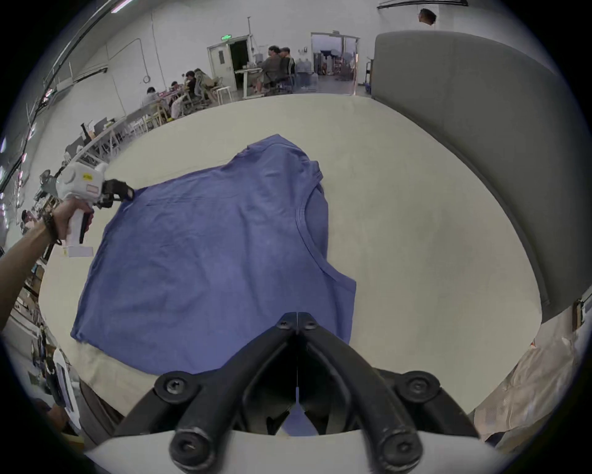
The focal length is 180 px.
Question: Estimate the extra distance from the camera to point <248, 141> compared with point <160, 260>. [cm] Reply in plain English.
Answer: My estimate is 21.9 cm.

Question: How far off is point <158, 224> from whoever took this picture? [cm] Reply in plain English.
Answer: Around 26.6 cm.

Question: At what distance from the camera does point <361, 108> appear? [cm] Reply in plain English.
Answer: 65.9 cm or so.

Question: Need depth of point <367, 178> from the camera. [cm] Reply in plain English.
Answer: Point <367, 178> sits about 31.0 cm away.

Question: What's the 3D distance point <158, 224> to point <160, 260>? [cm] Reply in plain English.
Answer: I get 9.0 cm.

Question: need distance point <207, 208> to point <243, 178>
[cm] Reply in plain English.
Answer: Somewhere around 8.6 cm.

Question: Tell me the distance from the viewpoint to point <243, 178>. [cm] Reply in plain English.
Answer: Maybe 30.6 cm.

